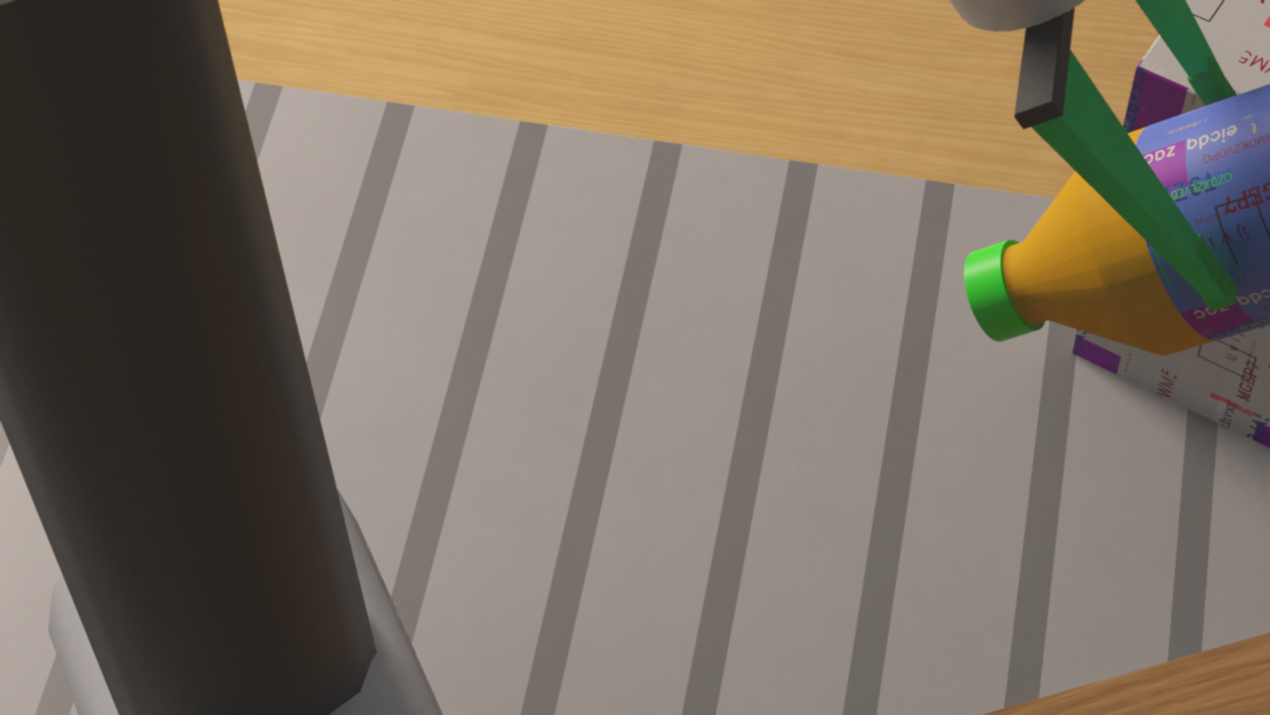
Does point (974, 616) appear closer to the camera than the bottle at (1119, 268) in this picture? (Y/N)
N
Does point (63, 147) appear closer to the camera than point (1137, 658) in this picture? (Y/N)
Y
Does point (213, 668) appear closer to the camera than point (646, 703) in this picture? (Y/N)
Y
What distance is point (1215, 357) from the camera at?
Around 108.0 cm
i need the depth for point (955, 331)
Around 113.1 cm
